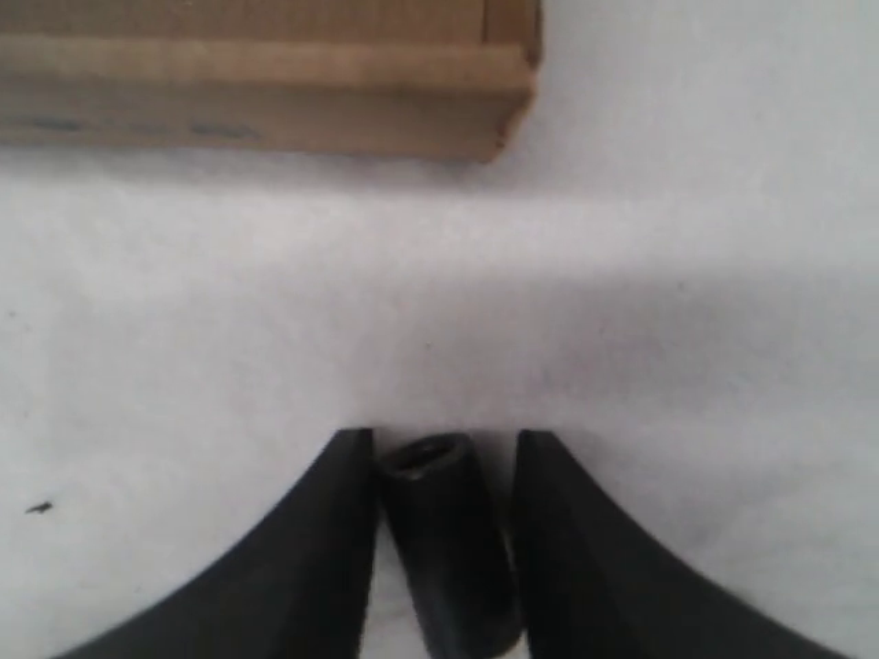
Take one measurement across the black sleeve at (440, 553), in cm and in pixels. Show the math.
Actual span ~ 1.6 cm
Endpoints: (403, 565), (501, 534)
Span in pixels = sqrt((501 - 403)**2 + (565 - 534)**2) = 103 px
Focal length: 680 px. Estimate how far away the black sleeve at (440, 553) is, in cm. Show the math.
Depth = focal length * actual span / span in pixels = 680 * 1.6 / 103 = 10.6 cm
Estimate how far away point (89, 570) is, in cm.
12.1
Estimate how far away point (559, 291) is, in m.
0.123
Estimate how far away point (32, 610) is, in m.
0.121
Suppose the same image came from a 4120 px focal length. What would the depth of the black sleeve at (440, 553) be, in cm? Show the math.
Depth = focal length * actual span / span in pixels = 4120 * 1.6 / 103 = 64.0 cm
